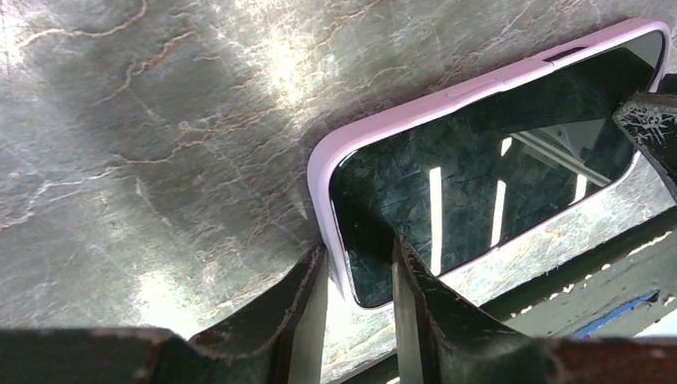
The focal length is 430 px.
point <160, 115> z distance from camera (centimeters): 10.8
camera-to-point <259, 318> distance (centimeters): 8.3
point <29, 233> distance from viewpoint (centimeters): 10.9
